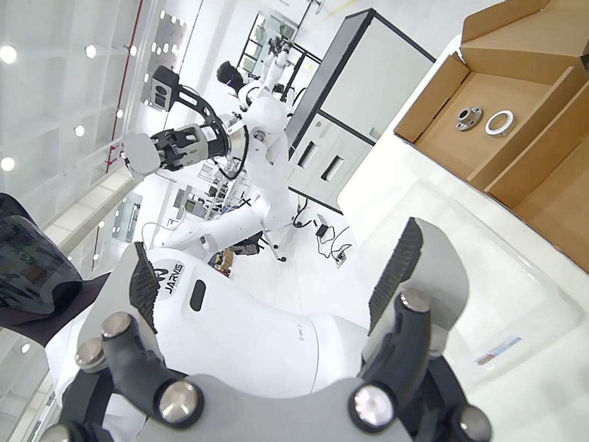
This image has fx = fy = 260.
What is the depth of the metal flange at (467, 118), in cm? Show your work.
Real span: about 5.7 cm
Edge pixels: (458, 128), (479, 107)
Span in the image = sqrt((479 - 458)^2 + (128 - 107)^2) = 30 px
Distance = focal length * real span / span in the image = 260 * 5.7 / 30 = 49.4 cm
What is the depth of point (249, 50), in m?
4.48
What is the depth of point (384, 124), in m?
1.03
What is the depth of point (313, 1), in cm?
402.5
